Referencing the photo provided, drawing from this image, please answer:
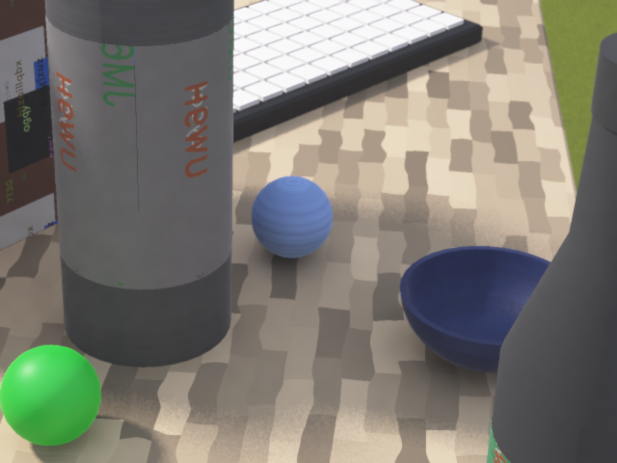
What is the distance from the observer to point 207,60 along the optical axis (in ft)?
1.852

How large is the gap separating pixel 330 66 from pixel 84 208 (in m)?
0.317

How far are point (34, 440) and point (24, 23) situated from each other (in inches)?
8.20

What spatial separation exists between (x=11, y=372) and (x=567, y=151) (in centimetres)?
38.9

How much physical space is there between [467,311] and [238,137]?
0.694 ft

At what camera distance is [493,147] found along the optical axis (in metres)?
0.823

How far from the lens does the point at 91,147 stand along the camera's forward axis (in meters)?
0.573

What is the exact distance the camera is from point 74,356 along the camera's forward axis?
56.3cm

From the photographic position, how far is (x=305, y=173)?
2.581 feet

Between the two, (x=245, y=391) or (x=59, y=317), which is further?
(x=59, y=317)

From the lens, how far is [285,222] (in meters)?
0.682

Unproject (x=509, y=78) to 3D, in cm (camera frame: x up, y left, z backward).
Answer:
(9.7, -12.8, -91.0)

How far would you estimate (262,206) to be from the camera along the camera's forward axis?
68.8cm

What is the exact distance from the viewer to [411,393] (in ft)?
2.009

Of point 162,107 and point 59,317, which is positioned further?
point 59,317

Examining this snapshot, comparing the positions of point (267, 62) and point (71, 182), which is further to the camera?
point (267, 62)

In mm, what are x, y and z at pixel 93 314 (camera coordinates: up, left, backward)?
(-36, 93, -615)
